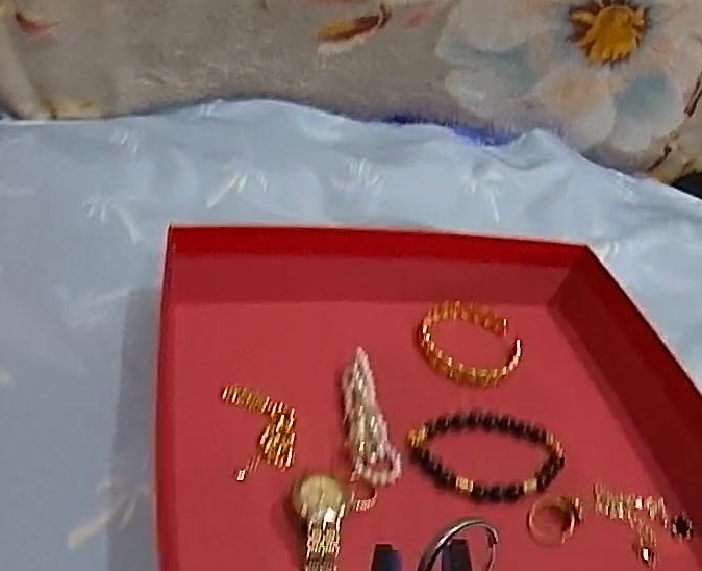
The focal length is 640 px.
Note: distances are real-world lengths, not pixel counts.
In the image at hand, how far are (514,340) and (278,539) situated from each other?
0.186 metres

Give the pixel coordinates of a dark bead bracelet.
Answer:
[487, 454]

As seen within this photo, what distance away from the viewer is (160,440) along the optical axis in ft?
0.707

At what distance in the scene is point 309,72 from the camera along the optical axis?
498 millimetres

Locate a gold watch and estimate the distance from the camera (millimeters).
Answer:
(321, 514), 221 millimeters

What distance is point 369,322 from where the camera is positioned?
1.135 ft

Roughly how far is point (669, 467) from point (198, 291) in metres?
0.258

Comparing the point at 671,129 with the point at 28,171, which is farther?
the point at 671,129

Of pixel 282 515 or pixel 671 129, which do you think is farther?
pixel 671 129

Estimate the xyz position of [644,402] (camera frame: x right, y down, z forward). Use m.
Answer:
(0.153, 0.058, 0.306)

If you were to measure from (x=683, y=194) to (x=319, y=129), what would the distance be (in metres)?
0.325

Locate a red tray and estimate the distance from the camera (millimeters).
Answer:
[688,439], 270 millimeters

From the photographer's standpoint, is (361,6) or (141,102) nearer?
(361,6)

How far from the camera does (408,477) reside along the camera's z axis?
10.38 inches

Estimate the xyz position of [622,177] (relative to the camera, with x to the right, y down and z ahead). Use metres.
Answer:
(0.236, -0.102, 0.528)

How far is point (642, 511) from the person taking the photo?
264 millimetres

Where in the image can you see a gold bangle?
(470, 342)

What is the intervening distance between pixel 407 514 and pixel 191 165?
0.944 feet

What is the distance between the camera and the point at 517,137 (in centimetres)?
52.7

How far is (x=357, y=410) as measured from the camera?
27.8 centimetres

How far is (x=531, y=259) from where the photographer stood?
0.366 metres
